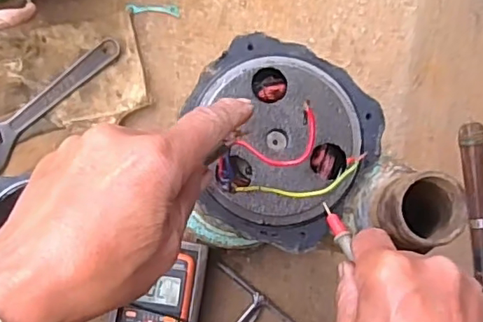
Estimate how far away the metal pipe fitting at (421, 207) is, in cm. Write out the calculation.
Edges: (375, 212), (467, 212)
Physical span ≈ 6.2 cm
Span in pixels = 467 - 375 = 92 px
Focal length ≈ 540 px
Depth = focal length * physical span / span in pixels = 540 * 6.2 / 92 = 36.4 cm
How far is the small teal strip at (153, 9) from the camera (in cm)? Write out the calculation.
Edges: (125, 8), (180, 11)
Physical span ≈ 7.2 cm
Span in pixels = sqrt((180 - 125)^2 + (11 - 8)^2) = 55 px
Depth = focal length * physical span / span in pixels = 540 * 7.2 / 55 = 70.7 cm
